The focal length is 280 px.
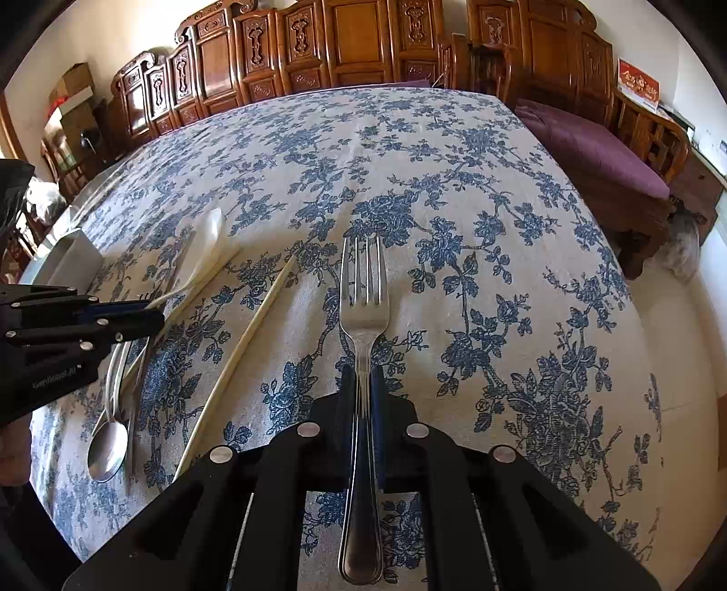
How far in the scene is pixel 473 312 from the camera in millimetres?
146

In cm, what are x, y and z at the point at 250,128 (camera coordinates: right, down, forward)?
(-19.1, -30.5, 38.0)

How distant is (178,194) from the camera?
277 mm

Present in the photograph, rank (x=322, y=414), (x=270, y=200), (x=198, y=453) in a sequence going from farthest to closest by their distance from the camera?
1. (x=270, y=200)
2. (x=198, y=453)
3. (x=322, y=414)

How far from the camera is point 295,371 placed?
13.8cm

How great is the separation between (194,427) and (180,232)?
0.193m

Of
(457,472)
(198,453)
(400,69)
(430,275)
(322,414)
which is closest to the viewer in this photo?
(457,472)

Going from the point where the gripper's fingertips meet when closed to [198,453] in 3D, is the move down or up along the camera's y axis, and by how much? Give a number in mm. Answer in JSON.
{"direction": "down", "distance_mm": 41}

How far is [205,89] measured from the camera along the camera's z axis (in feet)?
3.048

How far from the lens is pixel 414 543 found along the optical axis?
0.086 meters

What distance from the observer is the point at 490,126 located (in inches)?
11.76

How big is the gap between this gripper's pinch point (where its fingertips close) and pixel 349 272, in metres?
0.069

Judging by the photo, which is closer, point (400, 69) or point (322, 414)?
point (322, 414)

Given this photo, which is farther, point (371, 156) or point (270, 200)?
point (371, 156)

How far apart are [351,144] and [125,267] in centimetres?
28.2

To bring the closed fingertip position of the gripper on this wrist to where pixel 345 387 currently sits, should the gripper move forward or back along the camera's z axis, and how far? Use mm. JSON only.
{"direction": "back", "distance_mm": 25}

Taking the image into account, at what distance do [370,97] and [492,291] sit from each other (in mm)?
445

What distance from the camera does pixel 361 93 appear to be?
0.425 meters

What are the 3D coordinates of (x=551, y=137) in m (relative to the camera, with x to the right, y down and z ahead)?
(0.473, -0.424, 0.482)

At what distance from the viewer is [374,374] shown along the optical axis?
0.114 metres

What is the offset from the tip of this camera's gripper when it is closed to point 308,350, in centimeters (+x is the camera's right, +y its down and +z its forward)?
(-2.9, -1.4, 1.5)

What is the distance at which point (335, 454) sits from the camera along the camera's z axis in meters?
0.072

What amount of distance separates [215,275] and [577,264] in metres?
0.265

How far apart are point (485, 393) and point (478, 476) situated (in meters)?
0.063

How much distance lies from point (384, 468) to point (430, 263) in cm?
12.9

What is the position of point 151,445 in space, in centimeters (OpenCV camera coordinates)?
(-12.6, 8.3, 11.7)

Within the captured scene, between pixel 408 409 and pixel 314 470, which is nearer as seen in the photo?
pixel 314 470
